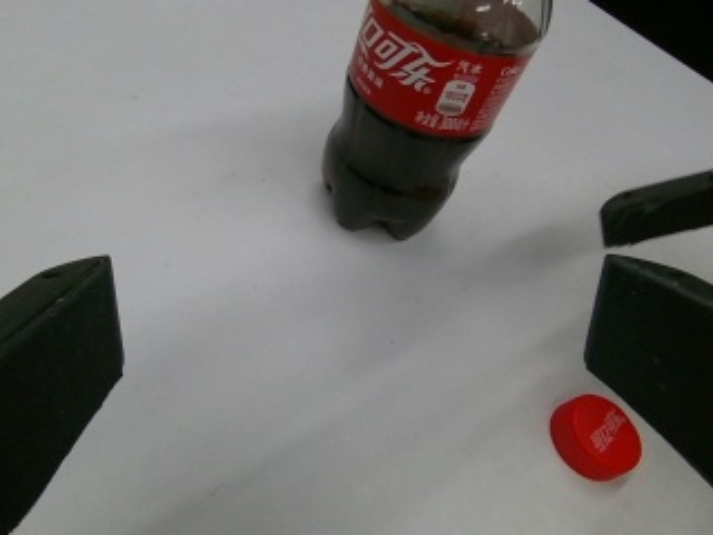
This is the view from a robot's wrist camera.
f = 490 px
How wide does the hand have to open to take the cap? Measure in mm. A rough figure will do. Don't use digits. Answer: thirty-one millimetres
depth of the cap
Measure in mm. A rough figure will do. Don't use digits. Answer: one hundred seventy-eight millimetres
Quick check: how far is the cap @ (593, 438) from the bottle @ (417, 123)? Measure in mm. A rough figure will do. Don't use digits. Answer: one hundred thirty-two millimetres
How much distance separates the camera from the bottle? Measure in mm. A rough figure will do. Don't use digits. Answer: one hundred seventy-two millimetres
